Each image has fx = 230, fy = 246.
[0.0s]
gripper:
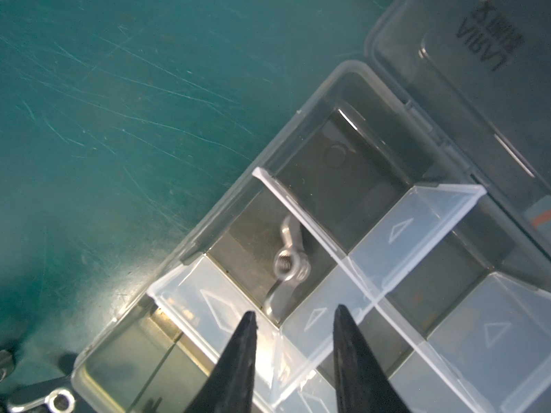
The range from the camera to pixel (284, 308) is 0.151 m.
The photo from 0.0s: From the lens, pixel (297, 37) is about 0.145 m away.
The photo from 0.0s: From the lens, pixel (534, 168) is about 0.101 m away.
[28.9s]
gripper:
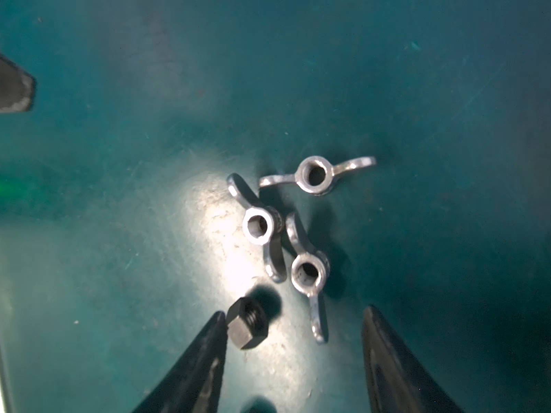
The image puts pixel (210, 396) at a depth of 0.084 m.
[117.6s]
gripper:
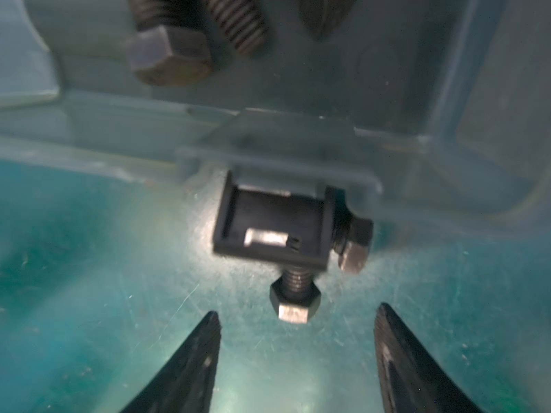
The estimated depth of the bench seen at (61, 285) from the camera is 0.149 m.
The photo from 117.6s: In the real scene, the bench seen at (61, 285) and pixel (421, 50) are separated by 0.215 m, point to point.
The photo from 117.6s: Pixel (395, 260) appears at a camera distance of 0.105 m.
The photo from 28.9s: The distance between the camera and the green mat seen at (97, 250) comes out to 0.173 m.
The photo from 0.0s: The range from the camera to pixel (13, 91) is 0.159 m.
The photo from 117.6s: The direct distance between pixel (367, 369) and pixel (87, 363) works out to 0.208 m.
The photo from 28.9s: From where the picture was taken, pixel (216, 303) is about 0.142 m away.
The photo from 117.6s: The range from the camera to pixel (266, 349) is 0.148 m.
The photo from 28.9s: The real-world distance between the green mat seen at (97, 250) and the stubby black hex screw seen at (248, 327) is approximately 0.131 m.
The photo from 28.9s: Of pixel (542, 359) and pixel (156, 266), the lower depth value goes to pixel (542, 359).
